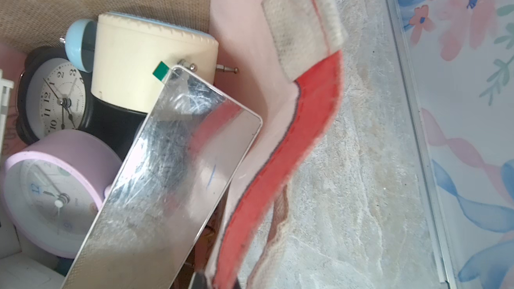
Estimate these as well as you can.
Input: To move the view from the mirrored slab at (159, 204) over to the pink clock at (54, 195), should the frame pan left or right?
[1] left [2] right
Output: [1]
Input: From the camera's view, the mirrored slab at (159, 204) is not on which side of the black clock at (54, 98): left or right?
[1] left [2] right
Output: [1]
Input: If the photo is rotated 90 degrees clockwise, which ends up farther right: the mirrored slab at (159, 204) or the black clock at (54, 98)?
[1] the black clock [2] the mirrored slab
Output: [1]
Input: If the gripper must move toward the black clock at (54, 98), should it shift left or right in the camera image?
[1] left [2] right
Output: [1]
